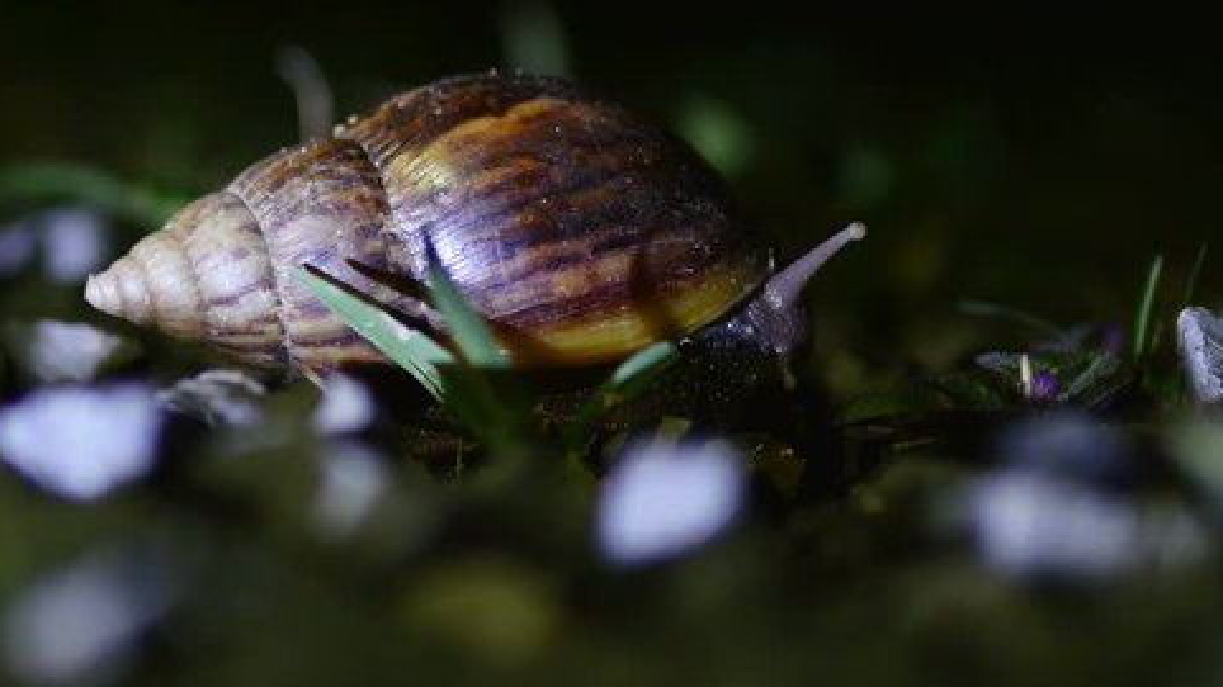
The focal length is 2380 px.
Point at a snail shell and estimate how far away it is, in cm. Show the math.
Position in the image: (483, 209)
Edges: (87, 285), (732, 209)
Span in the image = sqrt((732 - 87)^2 + (285 - 209)^2) = 649 px
True span ≈ 7.2 cm
Depth = focal length * true span / span in the image = 2380 * 7.2 / 649 = 26.4 cm
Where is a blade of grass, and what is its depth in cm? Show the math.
Position in the image: (384, 330)
Edges: (300, 267), (445, 378)
Span in the image = sqrt((445 - 300)^2 + (378 - 267)^2) = 183 px
True span ≈ 1.9 cm
Depth = focal length * true span / span in the image = 2380 * 1.9 / 183 = 24.7 cm
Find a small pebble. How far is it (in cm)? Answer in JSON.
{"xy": [82, 437], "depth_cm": 22.8}
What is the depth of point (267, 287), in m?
0.262
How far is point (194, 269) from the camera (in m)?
0.265
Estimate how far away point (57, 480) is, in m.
0.222
